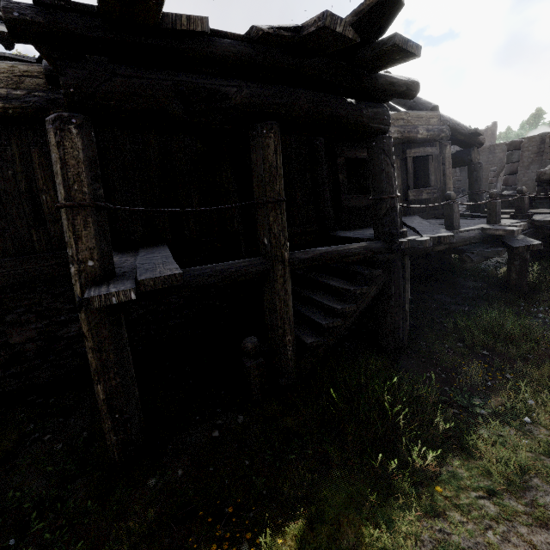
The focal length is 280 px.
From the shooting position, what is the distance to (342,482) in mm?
2986

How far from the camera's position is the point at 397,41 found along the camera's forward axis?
128 inches

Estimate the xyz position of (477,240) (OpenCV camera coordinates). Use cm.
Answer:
(434, -75, 589)

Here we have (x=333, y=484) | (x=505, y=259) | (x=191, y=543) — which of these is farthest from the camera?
(x=505, y=259)

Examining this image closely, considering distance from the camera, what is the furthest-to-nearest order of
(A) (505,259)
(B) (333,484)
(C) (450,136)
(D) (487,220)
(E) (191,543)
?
(A) (505,259) > (C) (450,136) > (D) (487,220) > (B) (333,484) > (E) (191,543)

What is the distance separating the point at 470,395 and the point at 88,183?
5.66 m

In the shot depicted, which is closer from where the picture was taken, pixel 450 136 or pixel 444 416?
pixel 444 416

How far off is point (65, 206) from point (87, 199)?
0.68 feet

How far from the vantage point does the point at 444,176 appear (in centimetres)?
858

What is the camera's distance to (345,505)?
270 cm

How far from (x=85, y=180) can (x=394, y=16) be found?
13.4ft

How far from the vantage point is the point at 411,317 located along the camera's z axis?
6.45m

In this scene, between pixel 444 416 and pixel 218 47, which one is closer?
pixel 218 47

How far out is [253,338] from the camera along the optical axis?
4152 mm

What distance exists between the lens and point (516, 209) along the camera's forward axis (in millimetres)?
7086

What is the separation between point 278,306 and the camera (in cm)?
406

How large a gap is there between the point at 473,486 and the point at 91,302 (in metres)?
4.15

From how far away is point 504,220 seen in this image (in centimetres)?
698

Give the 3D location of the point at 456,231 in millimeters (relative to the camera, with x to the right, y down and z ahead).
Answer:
(3689, -881, 5582)

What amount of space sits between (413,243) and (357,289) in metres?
1.35

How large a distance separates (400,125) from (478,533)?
842 centimetres

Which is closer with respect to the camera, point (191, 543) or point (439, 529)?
point (439, 529)

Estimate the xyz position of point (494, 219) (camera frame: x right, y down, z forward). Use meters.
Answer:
(5.03, -1.27, 6.30)
